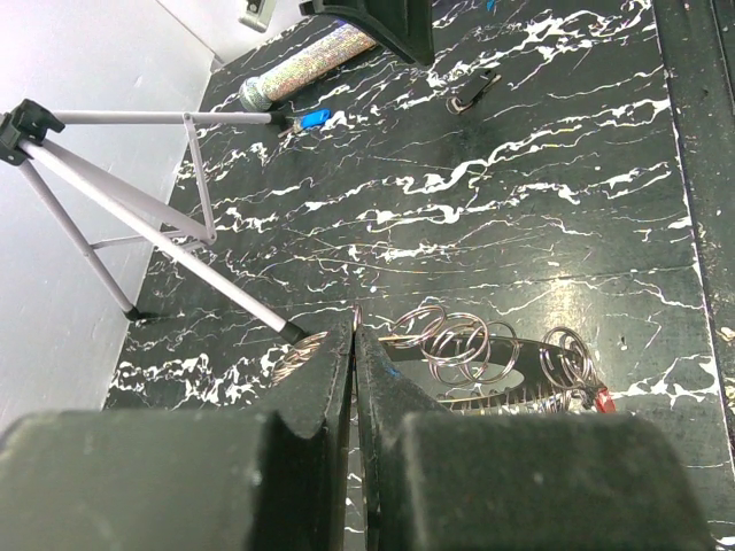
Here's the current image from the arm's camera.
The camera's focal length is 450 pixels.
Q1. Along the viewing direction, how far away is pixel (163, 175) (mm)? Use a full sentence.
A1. Pixel (163, 175) appears at a camera distance of 778 mm.

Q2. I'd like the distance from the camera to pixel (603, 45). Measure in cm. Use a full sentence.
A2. Relative to the camera, pixel (603, 45) sits at a depth of 39.6 cm.

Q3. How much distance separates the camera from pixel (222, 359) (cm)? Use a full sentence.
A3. Pixel (222, 359) is at a depth of 52.9 cm.

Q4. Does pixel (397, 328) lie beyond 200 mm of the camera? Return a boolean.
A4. true

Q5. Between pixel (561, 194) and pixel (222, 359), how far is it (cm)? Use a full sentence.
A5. The 3D distance between pixel (222, 359) and pixel (561, 194) comes to 40.0 cm.

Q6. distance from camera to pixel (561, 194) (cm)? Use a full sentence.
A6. The range from the camera to pixel (561, 194) is 36.6 cm.

